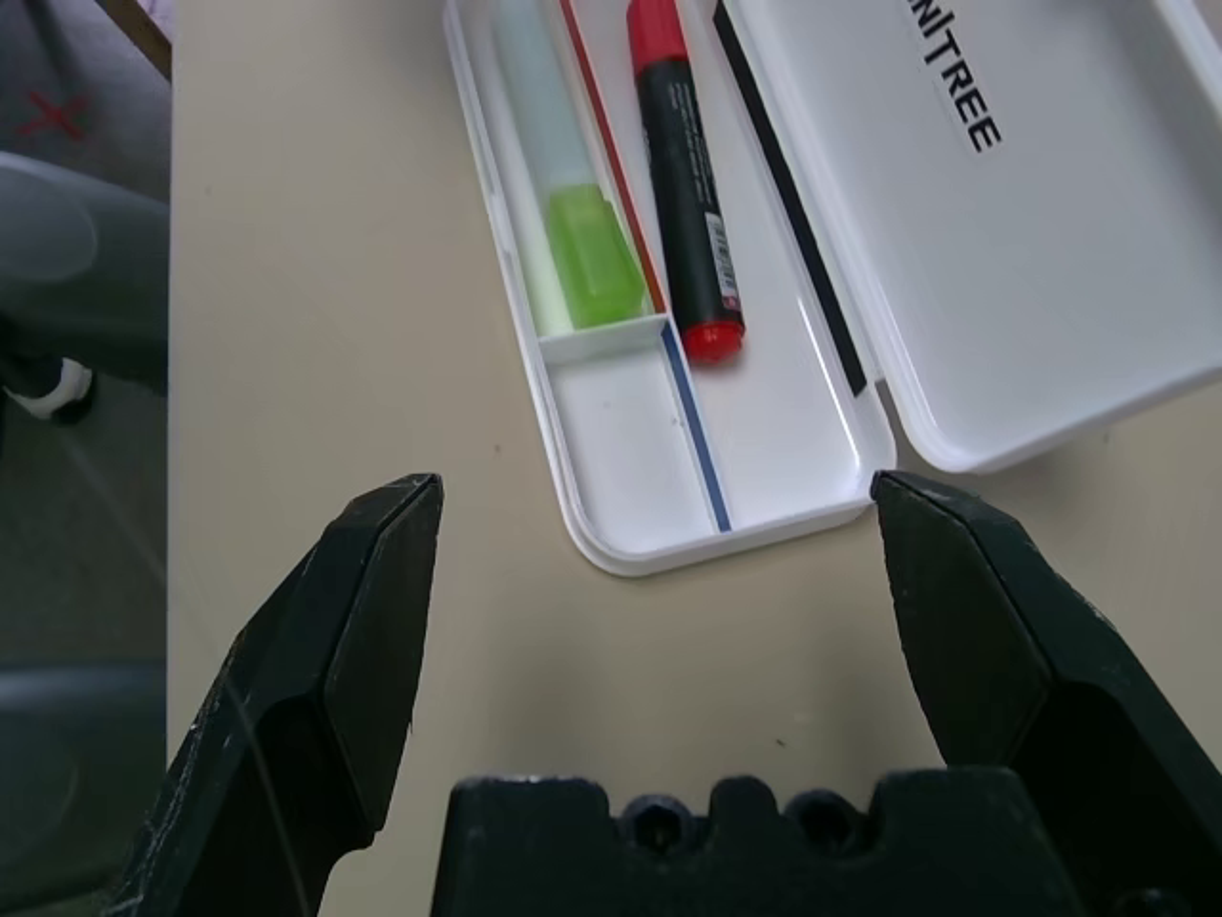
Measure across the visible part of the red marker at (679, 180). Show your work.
Real span ≈ 1.6 cm
Endpoints: (654, 185), (710, 175)
Span in the image = √((710 − 654)² + (185 − 175)²) = 57 px
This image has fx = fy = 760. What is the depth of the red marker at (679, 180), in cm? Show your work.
Depth = focal length × real span / span in the image = 760 × 1.6 / 57 = 21.3 cm
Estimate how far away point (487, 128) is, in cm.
23.1
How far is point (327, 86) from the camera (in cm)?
23.3
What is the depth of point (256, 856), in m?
0.072
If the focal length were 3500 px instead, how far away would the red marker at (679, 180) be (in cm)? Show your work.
Depth = focal length × real span / span in the image = 3500 × 1.6 / 57 = 98.2 cm
